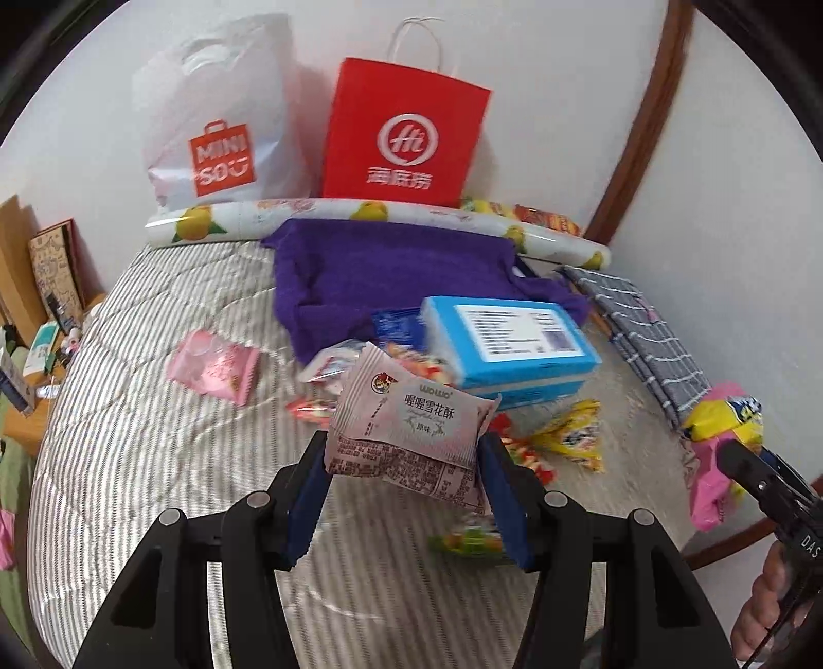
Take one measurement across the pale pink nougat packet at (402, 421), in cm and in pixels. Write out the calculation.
Physical span ~ 5.4 cm
Edges: (338, 405), (476, 441)
Apparent span = sqrt((476 - 338)**2 + (441 - 405)**2) = 143 px
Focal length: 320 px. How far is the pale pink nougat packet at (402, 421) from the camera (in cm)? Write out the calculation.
Depth = focal length * physical span / apparent span = 320 * 5.4 / 143 = 12.1 cm
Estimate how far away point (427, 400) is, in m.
0.118
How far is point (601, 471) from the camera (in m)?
0.235
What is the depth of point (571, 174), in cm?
58.0
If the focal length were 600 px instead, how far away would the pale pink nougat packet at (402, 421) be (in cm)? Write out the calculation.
Depth = focal length * physical span / apparent span = 600 * 5.4 / 143 = 22.7 cm
